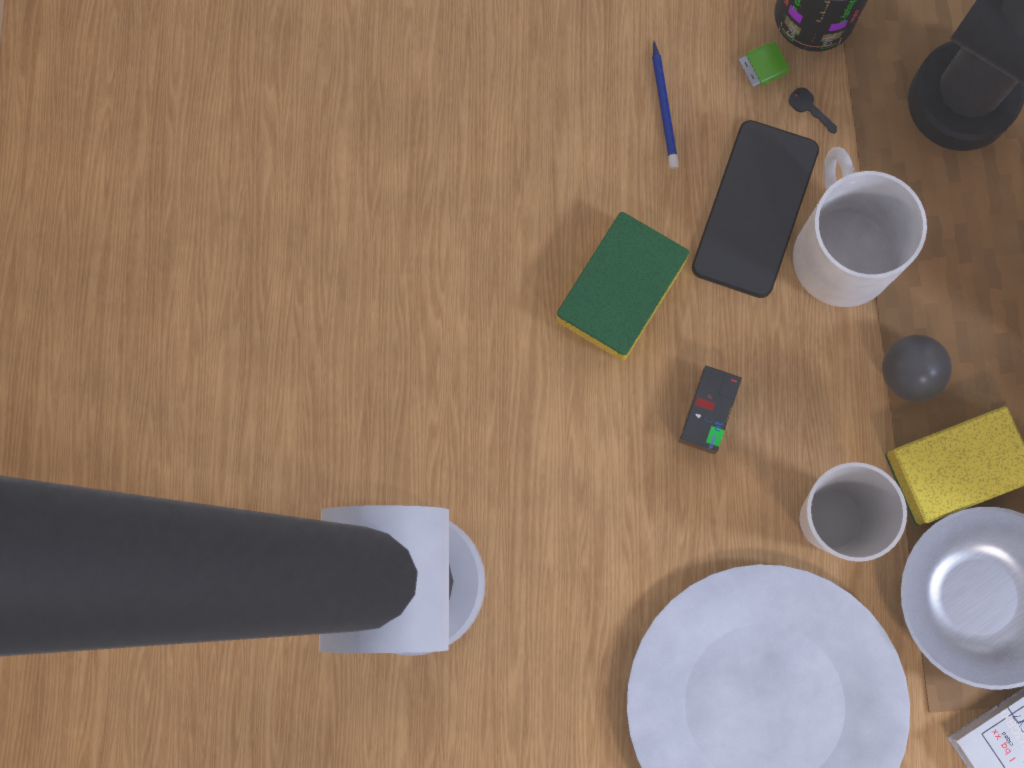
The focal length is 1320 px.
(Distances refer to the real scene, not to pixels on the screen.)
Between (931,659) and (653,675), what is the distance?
22.4 cm

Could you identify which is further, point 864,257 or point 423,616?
point 864,257

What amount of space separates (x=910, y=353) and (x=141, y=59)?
73.9cm

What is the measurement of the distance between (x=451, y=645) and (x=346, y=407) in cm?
22.6

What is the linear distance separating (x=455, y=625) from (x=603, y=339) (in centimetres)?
27.1

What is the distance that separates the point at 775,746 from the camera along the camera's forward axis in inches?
43.12

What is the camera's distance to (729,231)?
3.815ft

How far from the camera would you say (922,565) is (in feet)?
3.604

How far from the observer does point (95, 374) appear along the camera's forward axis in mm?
1176

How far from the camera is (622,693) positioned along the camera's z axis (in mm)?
1111

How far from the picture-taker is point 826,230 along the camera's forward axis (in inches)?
45.70

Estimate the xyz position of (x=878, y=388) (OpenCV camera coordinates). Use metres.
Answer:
(0.318, 0.004, 1.143)

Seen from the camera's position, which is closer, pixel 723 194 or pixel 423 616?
pixel 423 616

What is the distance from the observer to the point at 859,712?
3.585 ft

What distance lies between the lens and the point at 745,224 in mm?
1163

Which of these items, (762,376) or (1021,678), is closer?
(1021,678)

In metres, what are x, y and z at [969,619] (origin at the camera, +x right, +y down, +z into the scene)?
(0.382, 0.197, 1.102)
